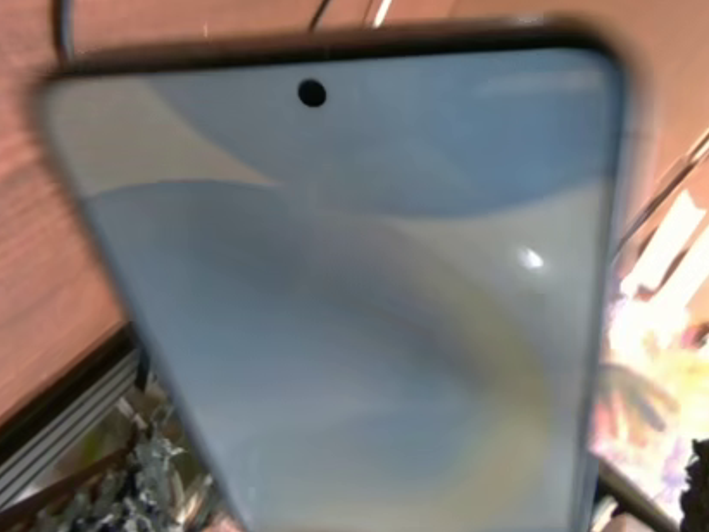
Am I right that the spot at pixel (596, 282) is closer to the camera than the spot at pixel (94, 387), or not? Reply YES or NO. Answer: YES
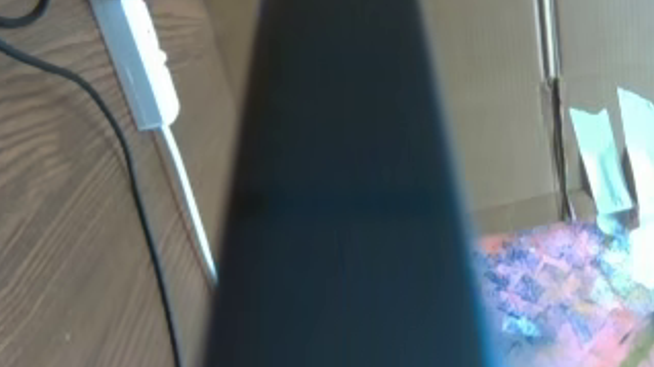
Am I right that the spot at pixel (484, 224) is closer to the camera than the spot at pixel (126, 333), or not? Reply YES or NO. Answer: NO
